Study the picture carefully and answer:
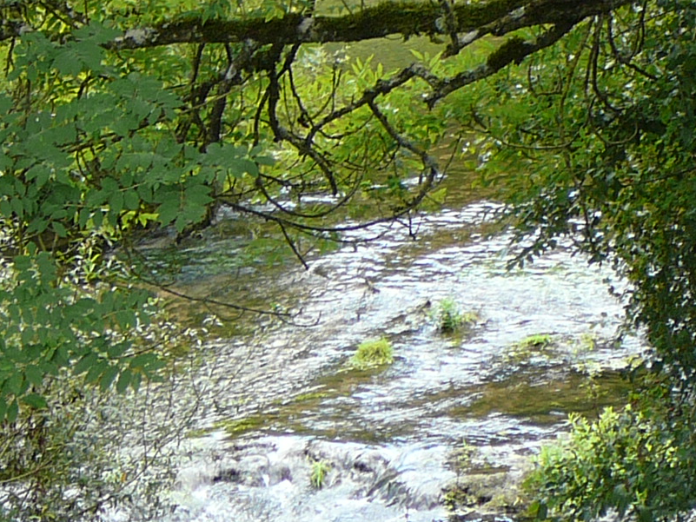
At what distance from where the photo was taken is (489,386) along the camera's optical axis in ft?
28.6

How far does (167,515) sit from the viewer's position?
7060 millimetres

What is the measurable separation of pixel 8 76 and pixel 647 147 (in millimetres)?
2801

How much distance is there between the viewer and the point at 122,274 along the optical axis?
5059 mm

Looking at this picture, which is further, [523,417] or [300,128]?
[523,417]

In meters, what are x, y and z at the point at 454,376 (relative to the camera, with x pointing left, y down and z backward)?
(-0.77, 0.84, -8.84)

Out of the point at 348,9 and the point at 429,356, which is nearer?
the point at 348,9

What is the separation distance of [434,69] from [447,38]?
2.26 feet

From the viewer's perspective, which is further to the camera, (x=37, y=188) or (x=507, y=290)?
(x=507, y=290)

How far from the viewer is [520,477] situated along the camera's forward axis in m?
7.55

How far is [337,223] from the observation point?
9897mm

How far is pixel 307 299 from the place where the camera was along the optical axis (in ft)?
32.2

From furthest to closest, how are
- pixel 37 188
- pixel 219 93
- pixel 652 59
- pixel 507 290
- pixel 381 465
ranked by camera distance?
1. pixel 507 290
2. pixel 381 465
3. pixel 652 59
4. pixel 219 93
5. pixel 37 188

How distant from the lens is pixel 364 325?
9546 millimetres

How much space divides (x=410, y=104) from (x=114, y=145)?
2.05 m

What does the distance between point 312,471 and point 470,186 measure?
15.5 feet

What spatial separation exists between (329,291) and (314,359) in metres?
1.10

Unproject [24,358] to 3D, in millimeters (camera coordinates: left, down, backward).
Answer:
(792, 240, -2852)

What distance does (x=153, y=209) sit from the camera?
588cm

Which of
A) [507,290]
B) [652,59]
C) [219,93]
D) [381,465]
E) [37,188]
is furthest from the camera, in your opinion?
[507,290]

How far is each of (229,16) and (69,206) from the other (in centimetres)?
147

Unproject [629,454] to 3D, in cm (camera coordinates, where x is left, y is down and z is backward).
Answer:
(-119, 83, -526)

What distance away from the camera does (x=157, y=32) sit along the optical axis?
386cm
